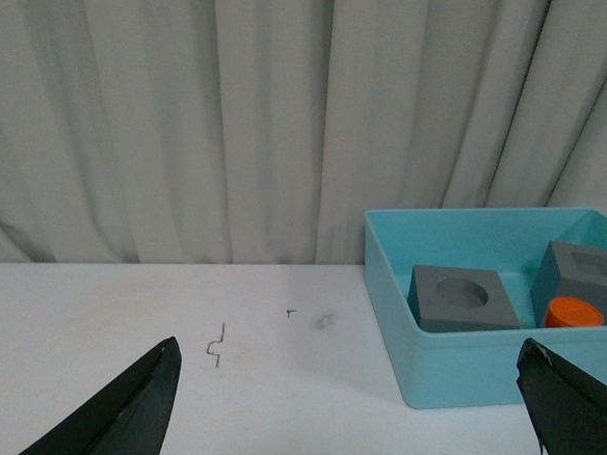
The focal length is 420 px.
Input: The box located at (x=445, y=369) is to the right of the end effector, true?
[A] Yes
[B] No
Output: A
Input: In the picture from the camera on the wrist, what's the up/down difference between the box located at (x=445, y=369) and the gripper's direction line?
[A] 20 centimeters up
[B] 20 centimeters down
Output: B
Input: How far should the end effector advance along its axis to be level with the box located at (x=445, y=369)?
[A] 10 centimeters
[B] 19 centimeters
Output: B
